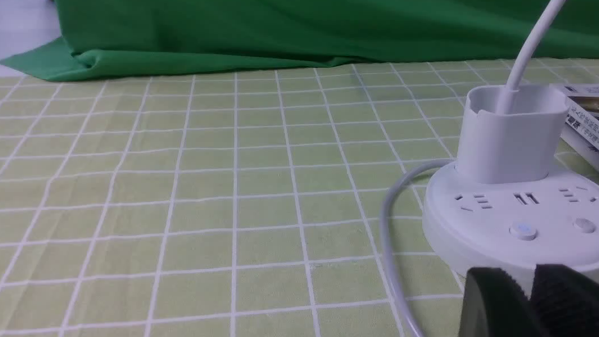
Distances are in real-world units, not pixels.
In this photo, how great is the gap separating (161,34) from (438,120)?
35.6 cm

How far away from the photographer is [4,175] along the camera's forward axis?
0.45 m

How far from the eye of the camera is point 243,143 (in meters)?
0.48

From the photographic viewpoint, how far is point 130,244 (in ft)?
1.20

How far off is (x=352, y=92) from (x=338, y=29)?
4.16 inches

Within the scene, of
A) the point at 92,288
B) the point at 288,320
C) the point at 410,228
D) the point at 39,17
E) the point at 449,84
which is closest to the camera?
the point at 288,320

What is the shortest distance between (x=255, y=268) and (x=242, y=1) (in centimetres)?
39.4

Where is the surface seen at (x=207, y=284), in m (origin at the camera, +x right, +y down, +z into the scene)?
(-0.059, 0.074, 0.330)

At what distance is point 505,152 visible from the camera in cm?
34.8

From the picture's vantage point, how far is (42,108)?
553mm

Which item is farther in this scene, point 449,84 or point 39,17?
point 39,17

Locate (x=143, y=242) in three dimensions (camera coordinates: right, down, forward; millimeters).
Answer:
(-109, 52, 366)

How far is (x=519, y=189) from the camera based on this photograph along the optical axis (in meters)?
0.36

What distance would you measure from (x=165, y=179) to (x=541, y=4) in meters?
0.50

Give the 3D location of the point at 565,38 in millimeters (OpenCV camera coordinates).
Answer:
(336, -165, 637)

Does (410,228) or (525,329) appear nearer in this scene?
(525,329)

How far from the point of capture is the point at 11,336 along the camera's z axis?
0.988 feet

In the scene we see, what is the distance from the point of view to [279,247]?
0.36 meters

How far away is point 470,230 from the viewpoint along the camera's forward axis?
32.2 cm

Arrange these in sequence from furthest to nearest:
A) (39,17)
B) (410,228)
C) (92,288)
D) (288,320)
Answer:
1. (39,17)
2. (410,228)
3. (92,288)
4. (288,320)

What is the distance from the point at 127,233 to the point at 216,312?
106 mm

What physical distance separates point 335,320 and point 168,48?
0.46 metres

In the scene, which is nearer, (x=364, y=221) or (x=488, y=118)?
(x=488, y=118)
